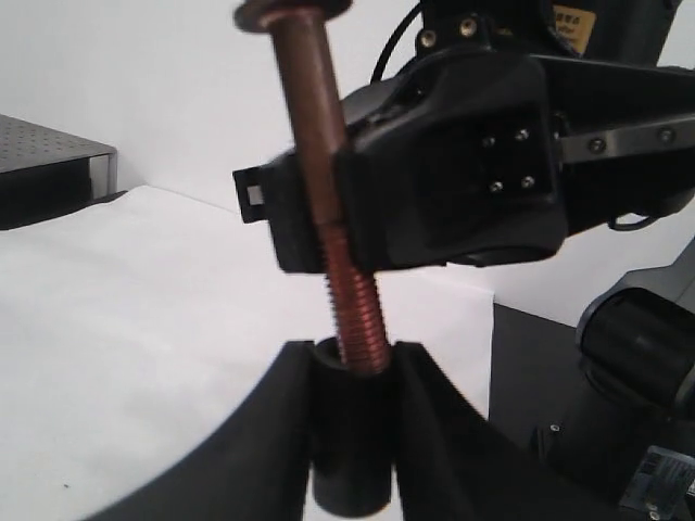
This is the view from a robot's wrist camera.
From where this photo was taken, how far away is the black sleeve located at <351, 456> in metres? A rough figure will do.
Answer: ~0.11 metres
What's the distance from my viewpoint to the spot at pixel <33, 415> in metres? A rough figure will do.
Answer: ~0.41 metres
Tell me the distance between the spot at pixel <33, 415> and the black sleeve located at <351, 456>. (in metres) A rough figure will do.
Answer: ~0.39 metres
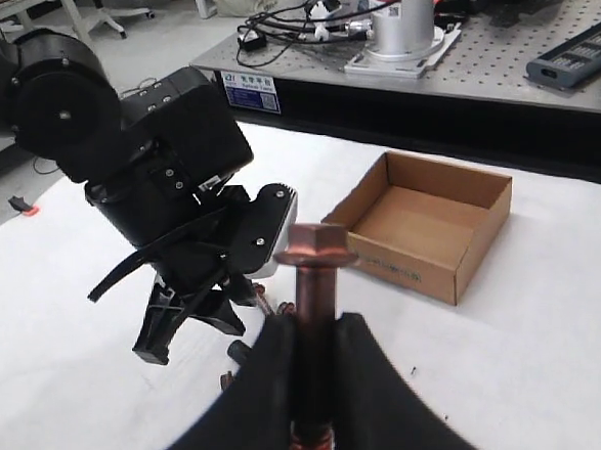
From where this photo was taken, how far away is the upright bolt located at <317, 245> in metres? A rough figure will do.
Answer: ~0.10 metres
What's the distance from my viewpoint to the spot at pixel <512, 212> in metres? A rough figure will do.
Answer: ~0.56 metres
Tell me the distance between the upright bolt located at <317, 245> and the spot at pixel <548, 205>. (in metres) A rough figure will do.
Answer: ~0.53 metres
